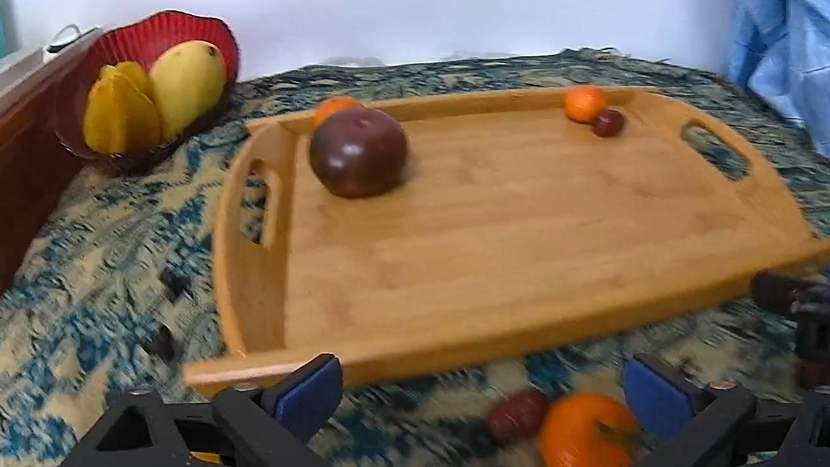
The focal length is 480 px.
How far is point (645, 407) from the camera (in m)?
0.120
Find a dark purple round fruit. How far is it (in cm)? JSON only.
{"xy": [357, 150], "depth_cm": 28.3}
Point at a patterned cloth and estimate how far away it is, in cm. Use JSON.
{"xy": [85, 296], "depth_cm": 23.1}
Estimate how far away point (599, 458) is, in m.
0.165
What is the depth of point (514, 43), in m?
0.677
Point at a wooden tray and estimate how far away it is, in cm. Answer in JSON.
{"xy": [526, 232], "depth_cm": 28.3}
